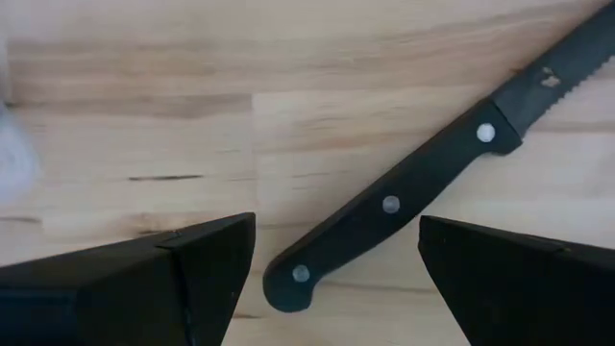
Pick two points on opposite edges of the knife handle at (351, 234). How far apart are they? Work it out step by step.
True size ≈ 10.5 cm
Edges: (267, 299), (506, 118)
Size in the image = √((506 - 267)² + (299 - 118)²) = 300 px
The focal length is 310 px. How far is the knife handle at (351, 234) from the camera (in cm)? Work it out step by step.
Distance from the camera = focal length × true size / size in the image = 310 × 10.5 / 300 = 10.8 cm
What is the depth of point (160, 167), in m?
0.120
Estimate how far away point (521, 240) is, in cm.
6.8
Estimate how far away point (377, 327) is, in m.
0.123
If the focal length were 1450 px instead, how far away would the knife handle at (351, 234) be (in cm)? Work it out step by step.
Distance from the camera = focal length × true size / size in the image = 1450 × 10.5 / 300 = 50.8 cm
